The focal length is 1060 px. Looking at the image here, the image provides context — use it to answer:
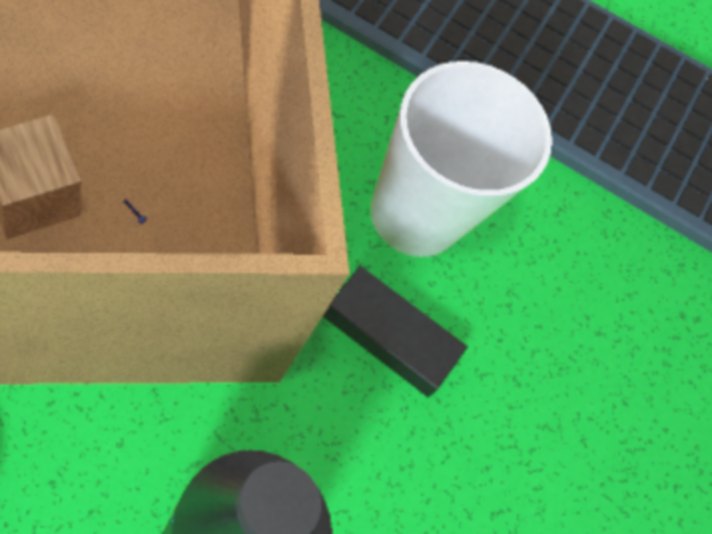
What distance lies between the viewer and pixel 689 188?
2.415ft

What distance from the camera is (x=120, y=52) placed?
68.8 centimetres

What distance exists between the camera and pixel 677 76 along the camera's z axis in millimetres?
775

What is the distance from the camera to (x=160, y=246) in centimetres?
64.1

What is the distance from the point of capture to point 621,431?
0.674m

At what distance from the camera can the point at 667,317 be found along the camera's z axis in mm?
713

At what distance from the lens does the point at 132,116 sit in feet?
2.203

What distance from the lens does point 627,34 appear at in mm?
777
